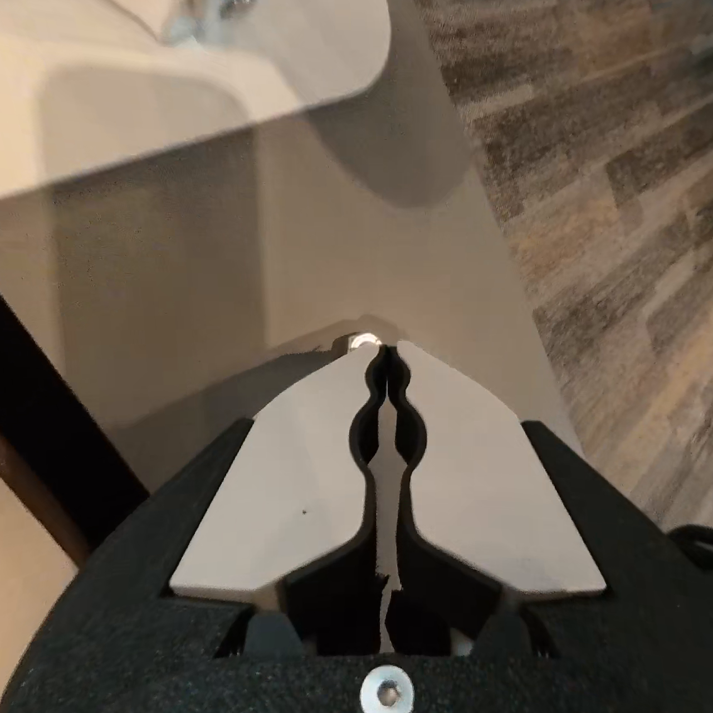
What is the depth value of point x=470, y=34? A rough figure will do.
Answer: 45 inches.
Which is farther from the spot the photo was taken from, point x=539, y=526 or point x=144, y=163?
Answer: Point x=144, y=163.
Compare the depth of point x=706, y=522 and point x=442, y=30. Which is farther?
Answer: Point x=706, y=522.
Give me the depth of point x=676, y=15. A rough figure will do.
Answer: 68 inches.
In this picture, how far from the camera is point x=348, y=531? A rough figure will do.
Answer: 3 inches.
Distance, point x=676, y=15 to point x=144, y=163? A rough figure will do.
Answer: 94 inches.
